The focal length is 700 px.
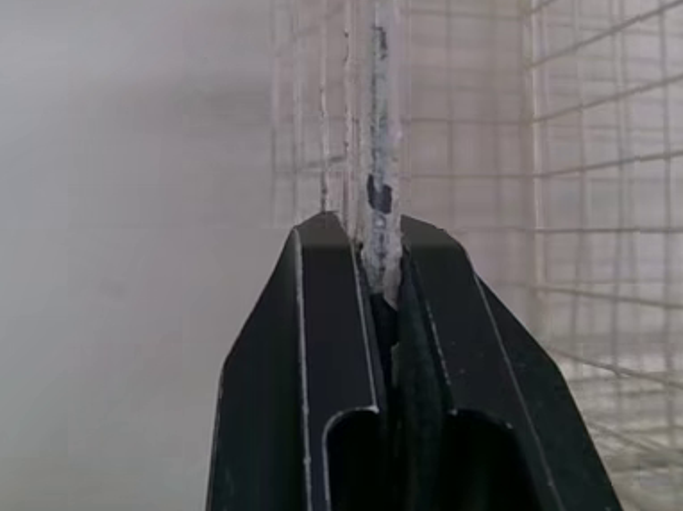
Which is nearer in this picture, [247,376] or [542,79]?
[247,376]

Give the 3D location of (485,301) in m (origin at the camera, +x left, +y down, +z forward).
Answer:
(-0.015, 0.004, 0.072)

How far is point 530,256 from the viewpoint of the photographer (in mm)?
179

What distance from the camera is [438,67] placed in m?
0.174

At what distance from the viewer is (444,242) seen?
78 millimetres

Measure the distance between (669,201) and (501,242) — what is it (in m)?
0.046

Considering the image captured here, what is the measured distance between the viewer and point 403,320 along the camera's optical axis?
0.241 ft

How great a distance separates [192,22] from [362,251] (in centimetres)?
10.3

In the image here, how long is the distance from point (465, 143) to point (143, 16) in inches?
3.30

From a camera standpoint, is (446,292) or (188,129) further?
(188,129)

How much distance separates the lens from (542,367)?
69 mm

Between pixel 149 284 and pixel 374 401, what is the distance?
10.5cm

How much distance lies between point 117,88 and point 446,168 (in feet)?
0.268

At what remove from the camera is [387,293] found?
0.247 ft

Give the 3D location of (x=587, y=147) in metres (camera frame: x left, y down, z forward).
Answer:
(-0.063, -0.028, 0.181)

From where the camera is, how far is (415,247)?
0.076 meters

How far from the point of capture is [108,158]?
15.4 cm

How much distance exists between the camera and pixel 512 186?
0.584ft

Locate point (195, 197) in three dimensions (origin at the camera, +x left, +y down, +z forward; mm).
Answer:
(34, -14, 159)

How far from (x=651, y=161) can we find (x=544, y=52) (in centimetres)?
4.0
